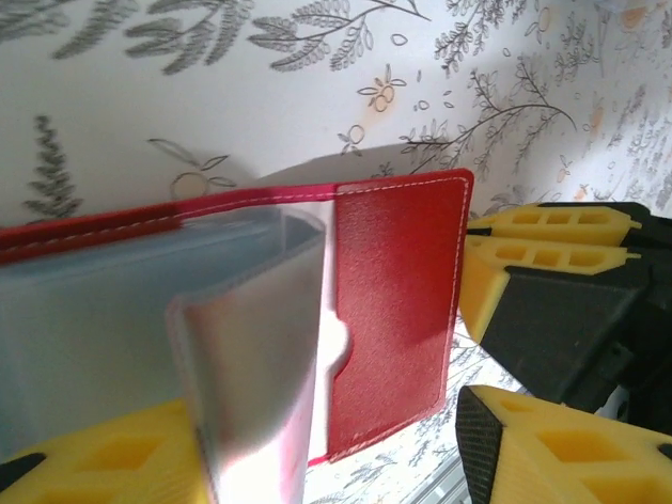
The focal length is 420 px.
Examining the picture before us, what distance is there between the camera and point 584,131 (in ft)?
0.757

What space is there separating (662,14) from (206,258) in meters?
0.307

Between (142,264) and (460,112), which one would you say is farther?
(460,112)

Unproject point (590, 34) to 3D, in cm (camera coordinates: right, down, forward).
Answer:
(12.3, -10.5, 19.8)

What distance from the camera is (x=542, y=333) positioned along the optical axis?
5.39 inches

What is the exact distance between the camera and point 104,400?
9.4cm

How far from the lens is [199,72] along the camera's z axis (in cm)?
9.0

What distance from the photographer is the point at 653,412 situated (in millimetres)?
123

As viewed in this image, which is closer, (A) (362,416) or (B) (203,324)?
(B) (203,324)

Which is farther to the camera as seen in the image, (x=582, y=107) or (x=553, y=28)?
(x=582, y=107)

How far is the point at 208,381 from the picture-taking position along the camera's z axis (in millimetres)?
72

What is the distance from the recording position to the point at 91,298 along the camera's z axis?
86mm

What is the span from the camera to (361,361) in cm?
14.5

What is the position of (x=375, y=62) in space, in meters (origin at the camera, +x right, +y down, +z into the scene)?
(0.011, -0.055, 0.120)

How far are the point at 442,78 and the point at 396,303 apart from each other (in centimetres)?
7.8

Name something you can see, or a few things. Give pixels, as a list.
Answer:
- clear sleeve (252, 348)

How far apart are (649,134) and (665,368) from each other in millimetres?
257

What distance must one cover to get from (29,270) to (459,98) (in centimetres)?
13.8
